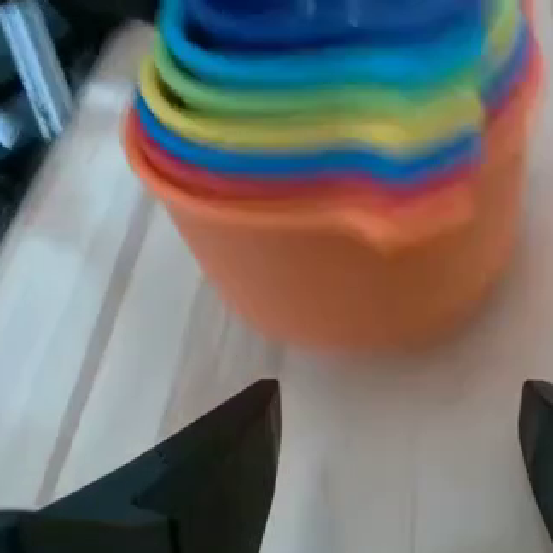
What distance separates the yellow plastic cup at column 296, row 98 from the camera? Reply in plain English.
The yellow plastic cup at column 296, row 98 lies at roughly 98 mm from the camera.
